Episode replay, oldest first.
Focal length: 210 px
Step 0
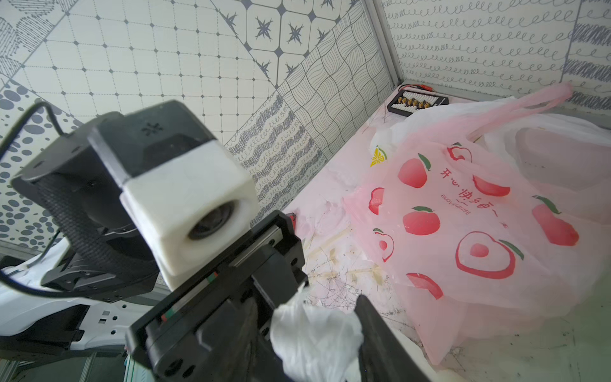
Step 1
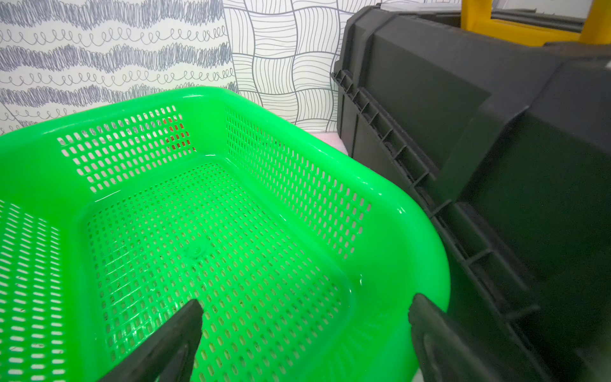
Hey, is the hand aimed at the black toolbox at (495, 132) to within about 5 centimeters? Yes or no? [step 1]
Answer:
No.
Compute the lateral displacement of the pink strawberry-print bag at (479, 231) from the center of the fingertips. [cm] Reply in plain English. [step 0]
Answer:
I'd say 24.8 centimeters to the right.
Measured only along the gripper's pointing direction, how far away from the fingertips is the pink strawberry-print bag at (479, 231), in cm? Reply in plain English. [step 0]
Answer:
That'd be 18.3 centimeters.
